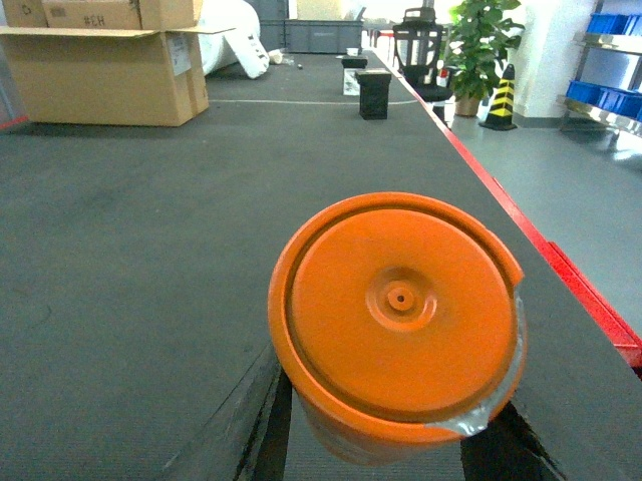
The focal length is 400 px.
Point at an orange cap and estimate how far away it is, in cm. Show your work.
Pixel: (391, 303)
Endpoints: (281, 256), (506, 369)
Size in the image = √((506 - 281)² + (369 - 256)²) = 252 px
Real size ≈ 4.2 cm
Depth = focal length × real size / size in the image = 400 × 4.2 / 252 = 6.7 cm
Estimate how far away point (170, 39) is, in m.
1.072
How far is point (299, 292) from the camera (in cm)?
6.9
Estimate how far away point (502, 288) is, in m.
0.068
